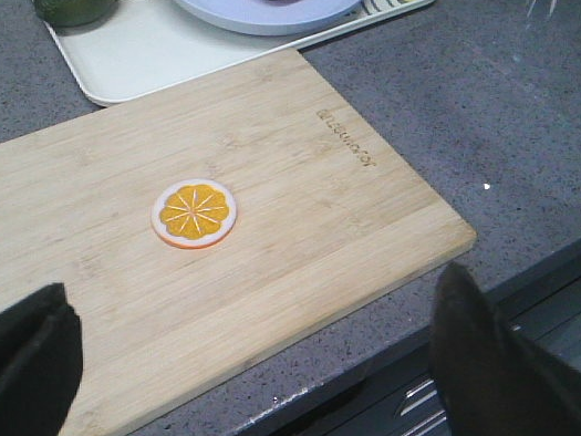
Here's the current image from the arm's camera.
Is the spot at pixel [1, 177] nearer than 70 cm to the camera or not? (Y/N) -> Y.
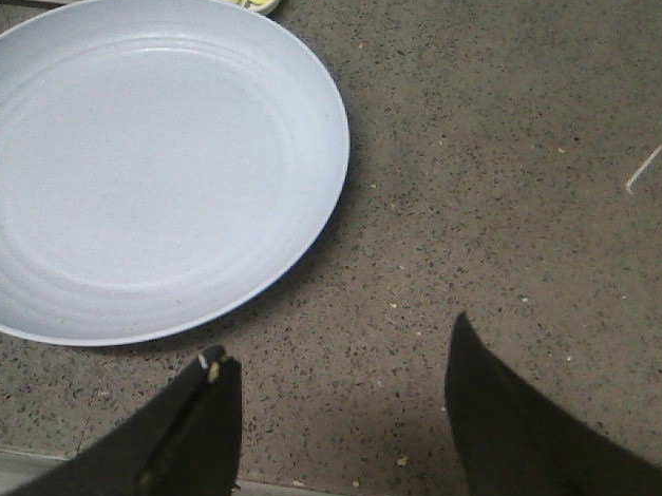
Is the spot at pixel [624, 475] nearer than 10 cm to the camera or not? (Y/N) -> Y.
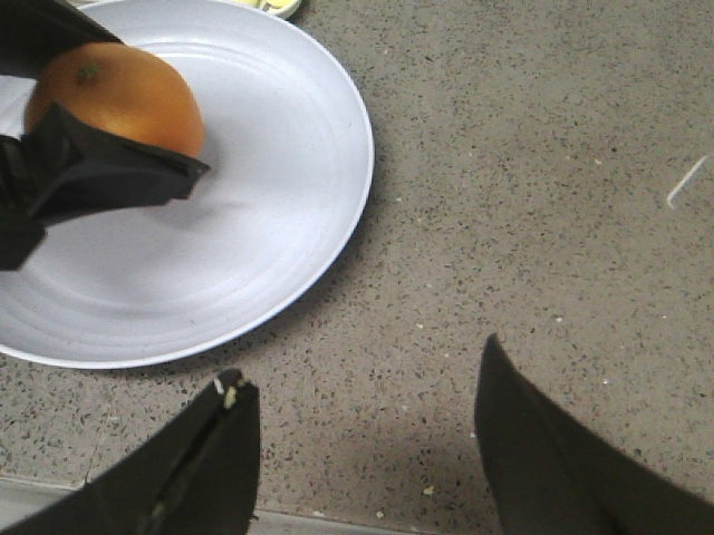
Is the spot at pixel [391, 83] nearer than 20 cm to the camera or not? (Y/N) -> N.
